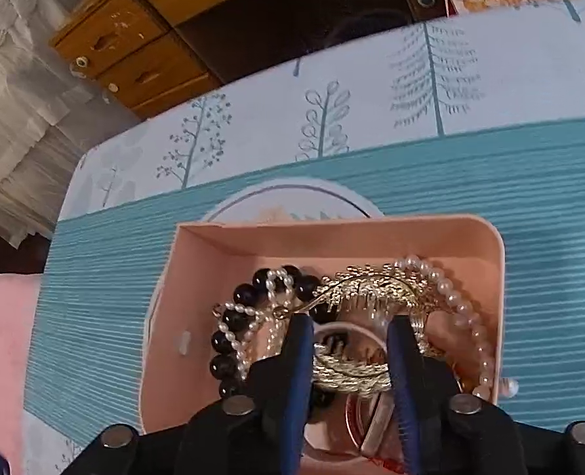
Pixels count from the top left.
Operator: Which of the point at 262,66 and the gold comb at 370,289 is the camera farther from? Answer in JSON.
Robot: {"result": "point at 262,66"}
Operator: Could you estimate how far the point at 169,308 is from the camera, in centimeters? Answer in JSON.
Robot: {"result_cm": 22.1}
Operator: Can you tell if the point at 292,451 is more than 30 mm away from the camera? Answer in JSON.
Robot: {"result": true}
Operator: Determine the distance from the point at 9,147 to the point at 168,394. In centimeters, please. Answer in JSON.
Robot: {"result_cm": 135.7}
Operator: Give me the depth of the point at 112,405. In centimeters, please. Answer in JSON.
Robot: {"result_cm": 29.2}
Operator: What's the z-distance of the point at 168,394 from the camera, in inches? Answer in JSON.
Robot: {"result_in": 8.2}
